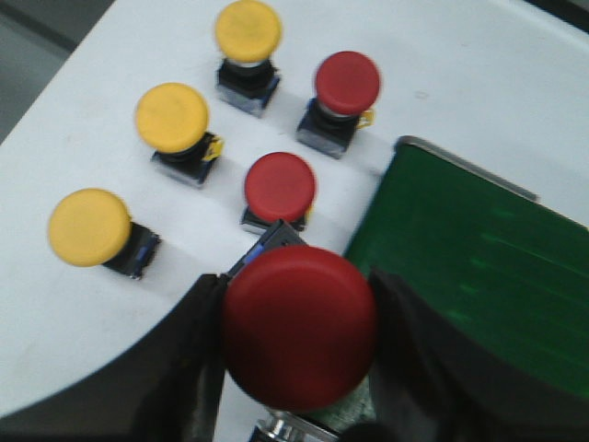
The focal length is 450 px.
### To grasp the red button seen at (346,78), what opening width is needed (millimeters)?
36

### What depth does the camera see the red button seen at (346,78) at (millimeters)?
249

### In this picture, how far from the camera is the yellow button seen at (90,220) (millimeters)?
220

